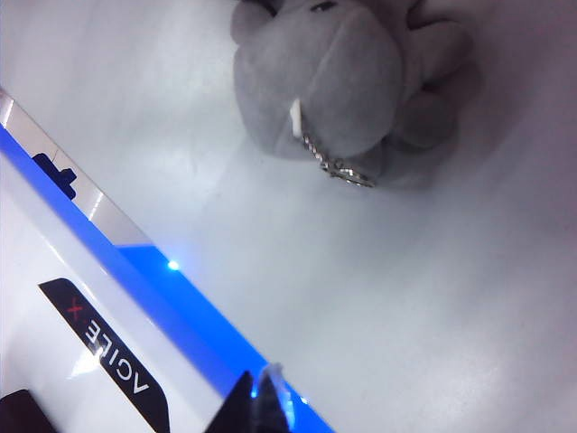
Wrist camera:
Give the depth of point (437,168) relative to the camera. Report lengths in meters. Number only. 0.169
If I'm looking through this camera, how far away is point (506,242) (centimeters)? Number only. 15.9
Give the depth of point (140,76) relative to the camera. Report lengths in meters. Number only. 0.249
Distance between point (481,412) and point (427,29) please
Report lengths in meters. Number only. 0.155
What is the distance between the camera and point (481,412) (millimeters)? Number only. 168
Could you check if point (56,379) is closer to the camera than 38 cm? yep
